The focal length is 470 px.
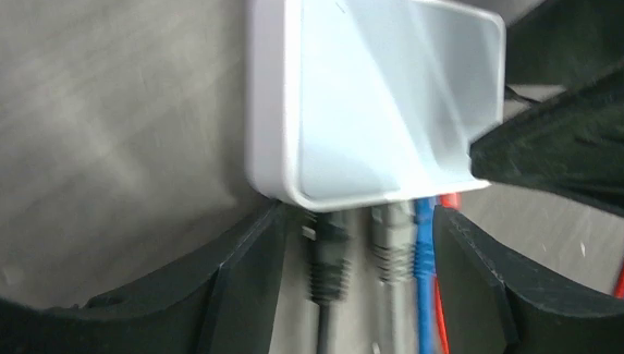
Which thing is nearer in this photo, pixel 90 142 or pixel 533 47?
pixel 90 142

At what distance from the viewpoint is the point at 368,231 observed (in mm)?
180

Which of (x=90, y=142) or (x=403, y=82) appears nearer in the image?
(x=90, y=142)

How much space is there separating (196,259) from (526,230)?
0.673 feet

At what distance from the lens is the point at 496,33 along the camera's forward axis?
0.177 metres

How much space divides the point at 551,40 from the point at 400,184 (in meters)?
0.094

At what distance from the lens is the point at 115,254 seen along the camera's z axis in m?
0.129

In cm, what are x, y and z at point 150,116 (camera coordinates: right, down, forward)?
(-4.2, -1.6, 13.0)

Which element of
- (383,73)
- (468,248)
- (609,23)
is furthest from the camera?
(609,23)

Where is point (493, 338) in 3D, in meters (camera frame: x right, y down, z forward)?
(0.031, 0.027, 0.077)

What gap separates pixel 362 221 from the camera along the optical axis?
178mm

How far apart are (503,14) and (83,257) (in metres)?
0.202

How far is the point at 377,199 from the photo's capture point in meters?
0.149

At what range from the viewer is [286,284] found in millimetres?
161

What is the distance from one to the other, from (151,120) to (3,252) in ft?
0.147

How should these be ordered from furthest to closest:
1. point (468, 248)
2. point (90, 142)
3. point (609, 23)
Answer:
point (609, 23), point (90, 142), point (468, 248)

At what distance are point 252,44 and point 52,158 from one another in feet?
0.197

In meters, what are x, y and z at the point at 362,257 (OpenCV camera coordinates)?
(0.020, 0.031, 0.179)

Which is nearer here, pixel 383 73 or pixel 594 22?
pixel 383 73

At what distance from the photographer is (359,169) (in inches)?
5.63

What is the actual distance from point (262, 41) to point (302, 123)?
2.7 cm

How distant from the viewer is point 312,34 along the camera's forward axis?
0.129 metres

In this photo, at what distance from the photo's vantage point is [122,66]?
0.125 meters
